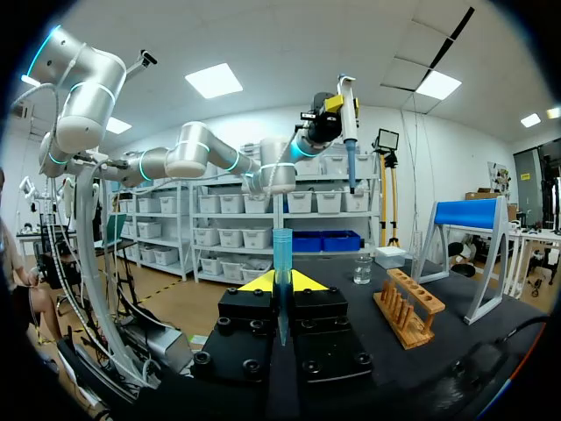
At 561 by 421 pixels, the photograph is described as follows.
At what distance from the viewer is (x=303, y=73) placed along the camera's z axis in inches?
73.80

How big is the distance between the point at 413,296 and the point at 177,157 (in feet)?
2.349

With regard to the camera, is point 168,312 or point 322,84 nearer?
point 168,312

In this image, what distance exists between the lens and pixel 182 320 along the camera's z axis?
1.265m

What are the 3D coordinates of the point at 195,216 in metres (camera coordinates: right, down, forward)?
(-1.183, 0.149, 2.247)

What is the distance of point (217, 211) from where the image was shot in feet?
7.524

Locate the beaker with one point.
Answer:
(362, 269)

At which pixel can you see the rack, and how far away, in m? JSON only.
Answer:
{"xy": [408, 307], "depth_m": 0.246}

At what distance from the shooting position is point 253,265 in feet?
7.302

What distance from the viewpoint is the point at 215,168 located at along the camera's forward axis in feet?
7.336

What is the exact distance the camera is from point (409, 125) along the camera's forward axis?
2.350 metres

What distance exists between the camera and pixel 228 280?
2154 mm

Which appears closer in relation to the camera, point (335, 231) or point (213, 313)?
point (213, 313)

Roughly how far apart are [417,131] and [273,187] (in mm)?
3145

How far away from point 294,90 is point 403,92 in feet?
5.353

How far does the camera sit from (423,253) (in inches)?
17.99

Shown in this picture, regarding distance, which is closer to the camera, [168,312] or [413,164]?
[168,312]

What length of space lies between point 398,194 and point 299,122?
1.841 metres

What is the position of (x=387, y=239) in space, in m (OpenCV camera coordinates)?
(1.479, 0.487, 2.324)
